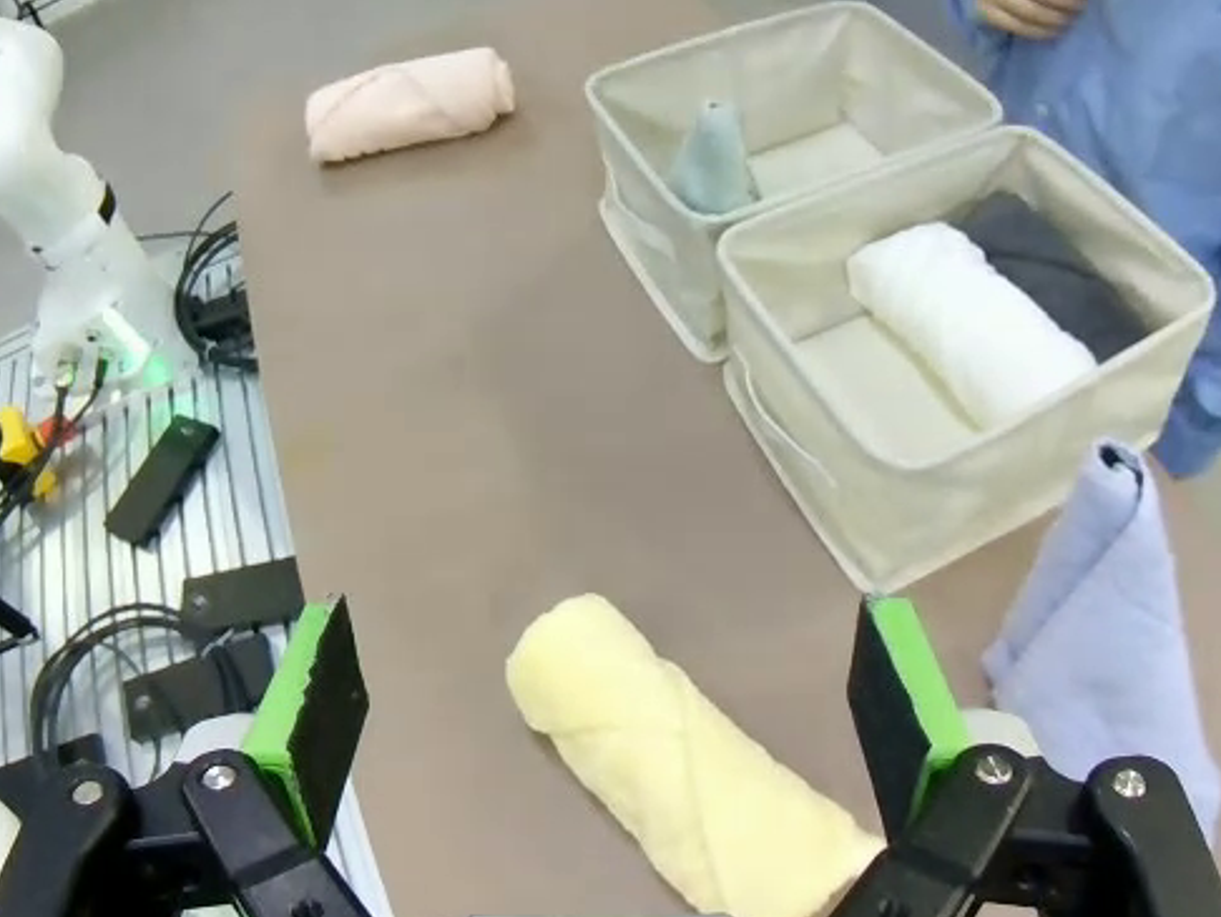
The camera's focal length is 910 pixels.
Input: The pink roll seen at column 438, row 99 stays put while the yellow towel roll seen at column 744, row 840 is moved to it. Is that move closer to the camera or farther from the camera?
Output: farther
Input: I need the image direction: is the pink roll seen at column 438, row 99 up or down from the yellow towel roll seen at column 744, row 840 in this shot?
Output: up
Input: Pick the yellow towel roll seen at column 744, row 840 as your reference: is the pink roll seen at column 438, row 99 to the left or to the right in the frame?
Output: left
